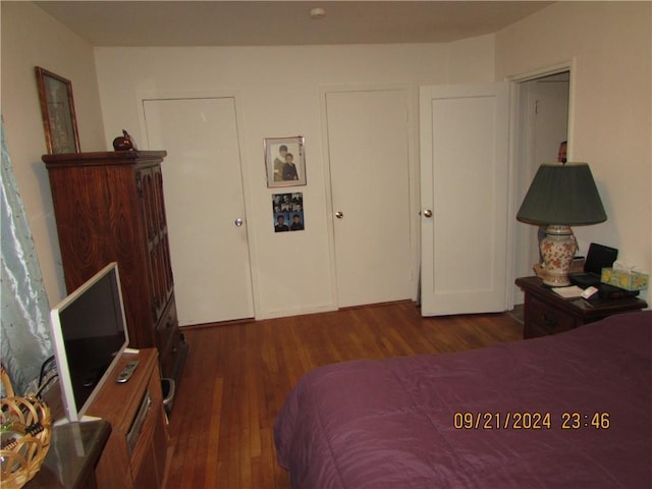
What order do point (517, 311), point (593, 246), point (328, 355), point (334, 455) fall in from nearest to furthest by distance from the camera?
point (334, 455) → point (593, 246) → point (328, 355) → point (517, 311)

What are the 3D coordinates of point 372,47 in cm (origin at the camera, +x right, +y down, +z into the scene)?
(39, -166, 372)

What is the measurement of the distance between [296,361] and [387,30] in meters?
2.51

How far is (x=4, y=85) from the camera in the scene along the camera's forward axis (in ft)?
6.57

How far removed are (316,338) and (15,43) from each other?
263 cm

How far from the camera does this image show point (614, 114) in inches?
96.0

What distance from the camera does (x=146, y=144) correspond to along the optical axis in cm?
354

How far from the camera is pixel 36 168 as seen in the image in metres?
2.24

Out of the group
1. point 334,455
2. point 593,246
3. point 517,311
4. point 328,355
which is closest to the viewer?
point 334,455

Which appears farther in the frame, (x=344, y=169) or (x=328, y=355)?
(x=344, y=169)

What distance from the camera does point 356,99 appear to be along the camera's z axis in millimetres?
3773

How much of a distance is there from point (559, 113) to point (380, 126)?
1.47 m

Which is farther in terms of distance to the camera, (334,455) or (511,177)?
(511,177)

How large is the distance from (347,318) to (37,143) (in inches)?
103

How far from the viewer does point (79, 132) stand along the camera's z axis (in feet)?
9.48

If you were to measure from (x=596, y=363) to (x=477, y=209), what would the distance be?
2159mm

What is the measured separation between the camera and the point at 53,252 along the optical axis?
2352mm

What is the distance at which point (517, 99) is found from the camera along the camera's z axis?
3.49m

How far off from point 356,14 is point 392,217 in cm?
174

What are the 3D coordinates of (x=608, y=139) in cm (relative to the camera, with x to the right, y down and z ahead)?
(159, -59, 249)

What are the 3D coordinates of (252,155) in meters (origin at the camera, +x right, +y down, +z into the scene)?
(-0.62, -0.74, 3.71)

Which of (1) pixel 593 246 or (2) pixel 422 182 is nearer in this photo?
(1) pixel 593 246

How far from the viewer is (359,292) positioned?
4129 millimetres
